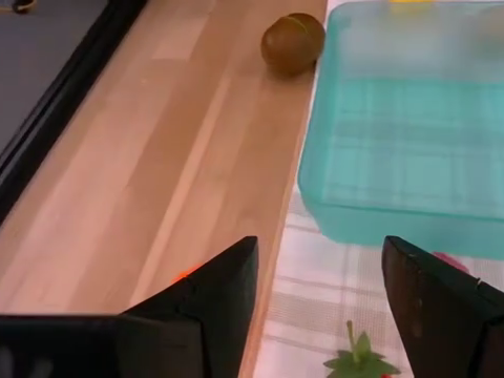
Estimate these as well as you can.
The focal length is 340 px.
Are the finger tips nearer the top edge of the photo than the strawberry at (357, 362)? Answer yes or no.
Yes

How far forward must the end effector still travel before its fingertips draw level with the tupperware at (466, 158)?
About 16.0 cm

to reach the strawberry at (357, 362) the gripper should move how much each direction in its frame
Right by 2.9 cm, down by 10.7 cm, forward by 5.7 cm

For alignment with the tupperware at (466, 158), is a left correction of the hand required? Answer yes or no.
No

